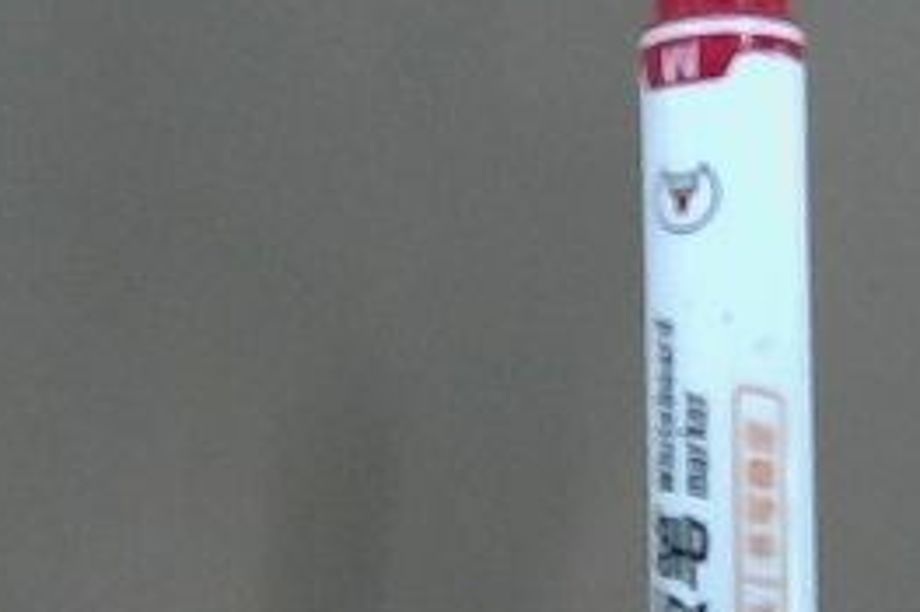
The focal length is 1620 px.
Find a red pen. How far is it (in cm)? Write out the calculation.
Position in the image: (725, 585)
Opposite edges: (650, 555), (815, 551)
Size in pixels = √((815 - 650)² + (555 - 551)²) = 165 px
Physical size ≈ 1.4 cm
Depth = focal length · physical size / size in pixels = 1620 · 1.4 / 165 = 13.7 cm
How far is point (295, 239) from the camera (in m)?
0.24
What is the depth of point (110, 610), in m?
0.24
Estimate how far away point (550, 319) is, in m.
0.24
